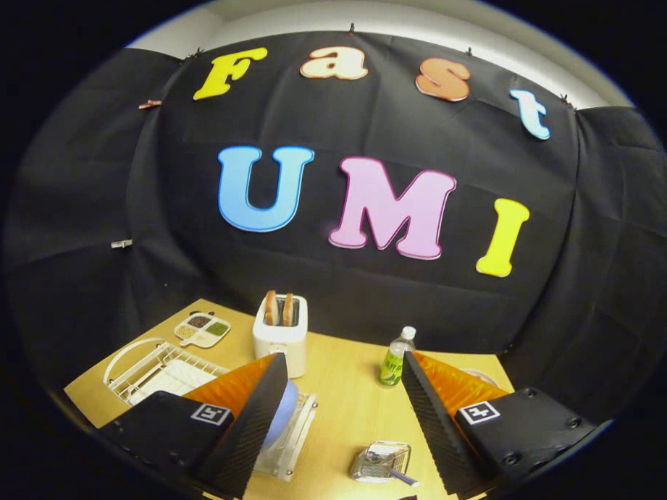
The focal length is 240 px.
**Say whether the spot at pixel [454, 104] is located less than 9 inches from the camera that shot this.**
No

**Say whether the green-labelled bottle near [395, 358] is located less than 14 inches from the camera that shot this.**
No

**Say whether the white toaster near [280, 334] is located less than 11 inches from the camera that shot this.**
No

